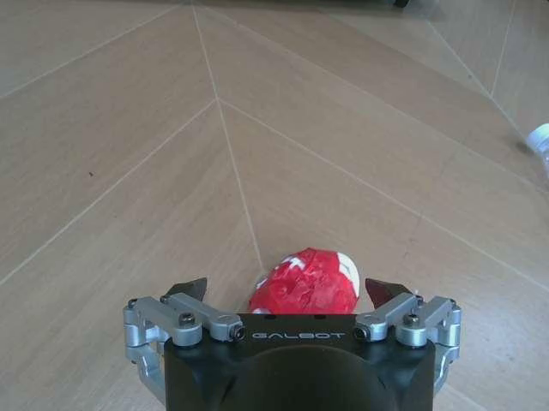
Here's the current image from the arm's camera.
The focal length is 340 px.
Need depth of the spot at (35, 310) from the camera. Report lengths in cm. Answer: It's 21.8 centimeters away.
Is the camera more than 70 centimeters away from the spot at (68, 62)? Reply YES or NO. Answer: NO
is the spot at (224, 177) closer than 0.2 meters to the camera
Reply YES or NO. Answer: NO
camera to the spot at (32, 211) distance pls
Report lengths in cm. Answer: Depth: 25.1 centimeters.
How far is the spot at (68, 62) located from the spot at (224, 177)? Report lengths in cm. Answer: I get 20.2 centimeters.
